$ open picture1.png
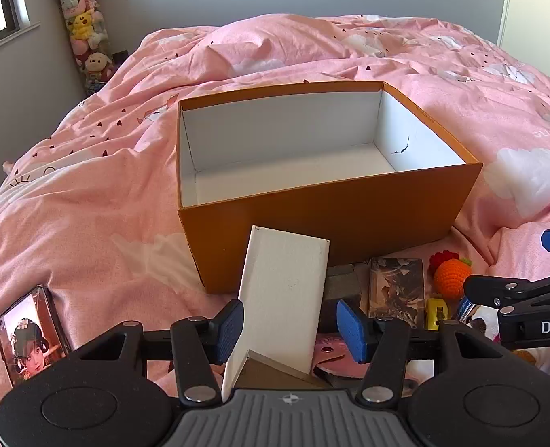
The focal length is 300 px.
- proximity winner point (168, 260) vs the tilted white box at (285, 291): The tilted white box at (285, 291).
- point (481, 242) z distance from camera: 284 millimetres.
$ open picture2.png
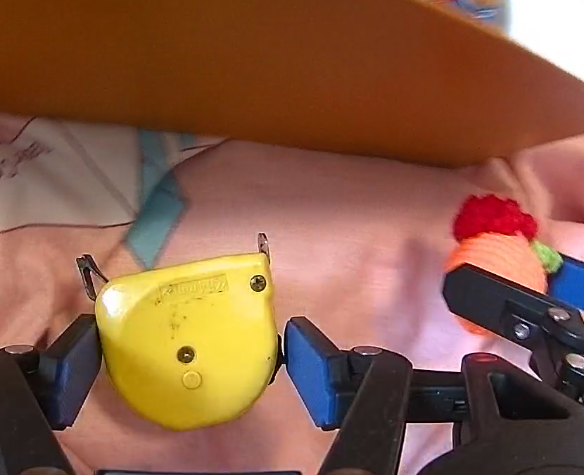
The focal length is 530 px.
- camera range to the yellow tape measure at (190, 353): 126 millimetres.
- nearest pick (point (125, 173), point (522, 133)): Point (125, 173).
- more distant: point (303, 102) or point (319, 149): Point (319, 149).
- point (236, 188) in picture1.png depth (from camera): 382 millimetres.
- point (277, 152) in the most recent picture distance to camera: 223 millimetres.
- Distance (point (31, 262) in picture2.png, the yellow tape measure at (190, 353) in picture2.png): 70 millimetres.
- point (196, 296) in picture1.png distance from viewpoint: 267 millimetres.
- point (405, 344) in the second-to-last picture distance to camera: 78 millimetres.
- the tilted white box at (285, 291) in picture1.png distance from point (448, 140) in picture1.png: 236 millimetres.
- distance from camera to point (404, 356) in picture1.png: 72 millimetres.
